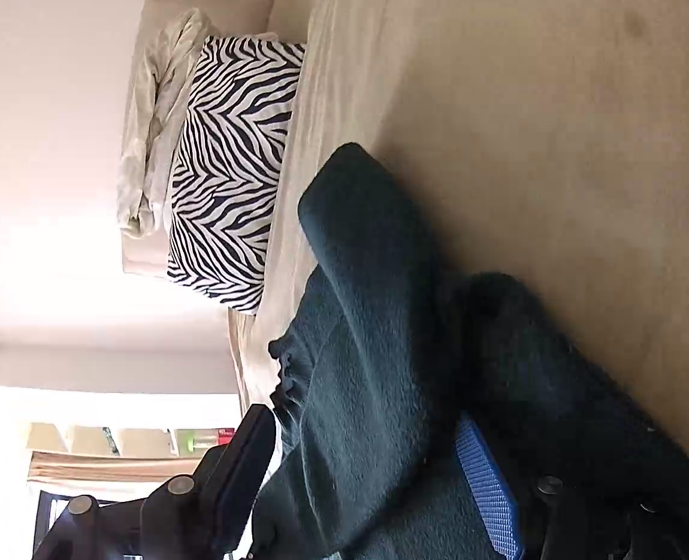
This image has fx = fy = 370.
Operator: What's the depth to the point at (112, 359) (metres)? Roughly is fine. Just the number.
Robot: 1.9
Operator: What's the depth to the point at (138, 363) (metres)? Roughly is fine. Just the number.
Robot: 1.9
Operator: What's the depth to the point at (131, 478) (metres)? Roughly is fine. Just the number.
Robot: 1.8
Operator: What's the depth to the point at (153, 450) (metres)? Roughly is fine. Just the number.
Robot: 2.0
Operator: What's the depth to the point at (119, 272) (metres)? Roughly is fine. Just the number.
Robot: 1.7
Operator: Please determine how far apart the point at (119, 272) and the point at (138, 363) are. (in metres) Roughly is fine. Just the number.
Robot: 0.6
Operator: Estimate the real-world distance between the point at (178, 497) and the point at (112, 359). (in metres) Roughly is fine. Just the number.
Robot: 2.3
